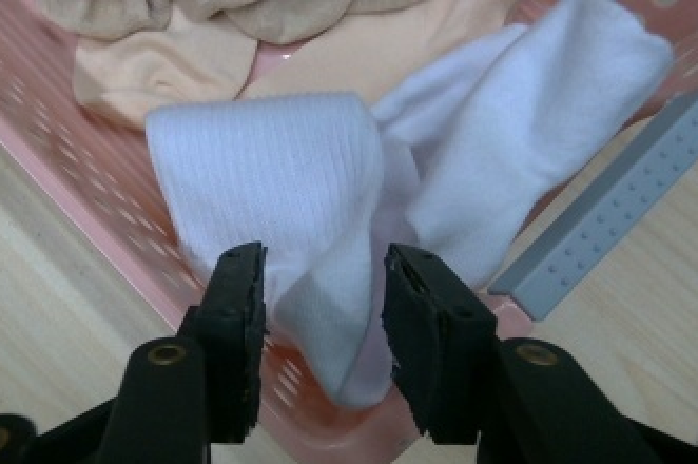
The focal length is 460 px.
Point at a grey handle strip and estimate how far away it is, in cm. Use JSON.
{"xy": [673, 142], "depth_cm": 11.5}
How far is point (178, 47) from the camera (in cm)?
20.2
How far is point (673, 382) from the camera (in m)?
0.19
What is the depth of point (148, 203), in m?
0.19
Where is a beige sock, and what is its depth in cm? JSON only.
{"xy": [186, 64], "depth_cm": 20.1}
